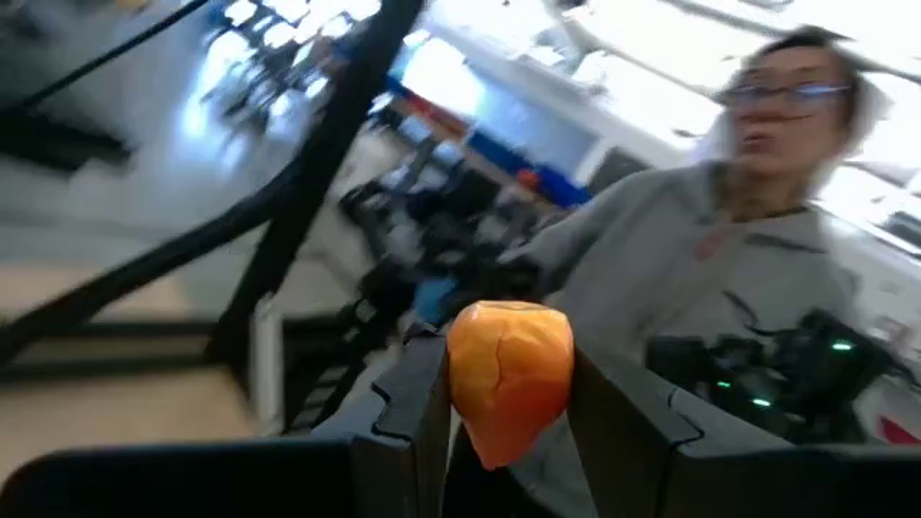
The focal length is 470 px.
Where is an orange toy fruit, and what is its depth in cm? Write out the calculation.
Location: (510, 337)
Opposite edges: (508, 303), (515, 459)
Size in the image = √((515 - 508)² + (459 - 303)²) = 156 px
Real size ≈ 3.1 cm
Distance = focal length · real size / size in the image = 470 · 3.1 / 156 = 9.3 cm
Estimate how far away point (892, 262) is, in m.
3.601
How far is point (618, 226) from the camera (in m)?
0.726
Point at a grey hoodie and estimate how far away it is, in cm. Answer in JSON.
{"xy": [619, 253], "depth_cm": 71.4}
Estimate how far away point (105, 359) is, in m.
0.449
